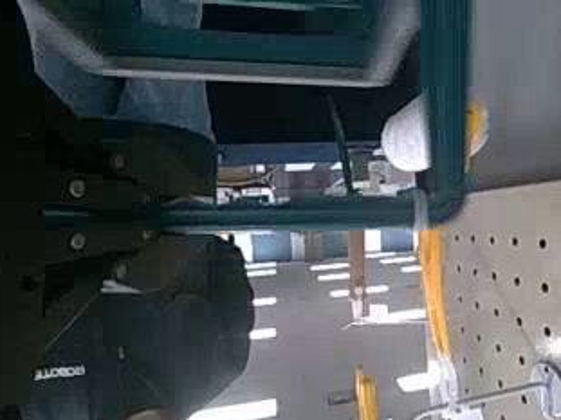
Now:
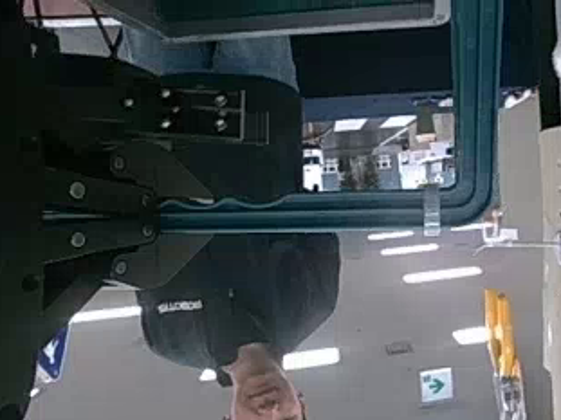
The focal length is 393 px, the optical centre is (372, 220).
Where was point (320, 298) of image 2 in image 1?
[229, 356]
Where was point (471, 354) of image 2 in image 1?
[416, 401]
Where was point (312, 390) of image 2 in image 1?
out of view
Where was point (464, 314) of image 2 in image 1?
[408, 360]
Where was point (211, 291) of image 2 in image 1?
[100, 350]
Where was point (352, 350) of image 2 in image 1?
[292, 401]
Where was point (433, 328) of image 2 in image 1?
[378, 375]
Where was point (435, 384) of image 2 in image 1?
out of view
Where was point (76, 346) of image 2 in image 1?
out of view
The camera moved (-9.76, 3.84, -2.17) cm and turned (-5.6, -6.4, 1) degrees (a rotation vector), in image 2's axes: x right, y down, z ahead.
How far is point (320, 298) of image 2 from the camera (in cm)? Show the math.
In image 1: (229, 356)
Lens distortion: small
With the camera's turn undone = (229, 356) rotated by (5.6, 6.4, -1) degrees = (282, 313)
Shift in x = 282 − 320 = -38 px
Pixels from centre = 282 − 372 = -90 px
Depth = (focal length × move right − pixels from centre × move ahead) ÷ shift = (393 × (-9.76) − (-90) × (-2.17)) ÷ (-38) = (-3835.68 − 195.3) ÷ (-38) = -4030.98 ÷ (-38) = 106.1 cm
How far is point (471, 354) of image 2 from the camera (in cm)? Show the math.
In image 1: (416, 401)
Lens distortion: small
With the camera's turn undone = (416, 401) rotated by (5.6, 6.4, -1) degrees = (461, 358)
Shift in x = 461 − 471 = -10 px
Pixels from centre = 461 − 372 = 89 px
Depth = (focal length × move right − pixels from centre × move ahead) ÷ shift = (393 × (-9.76) − 89 × (-2.17)) ÷ (-10) = (-3835.68 − (-193.13)) ÷ (-10) = -3642.55 ÷ (-10) = 364.3 cm
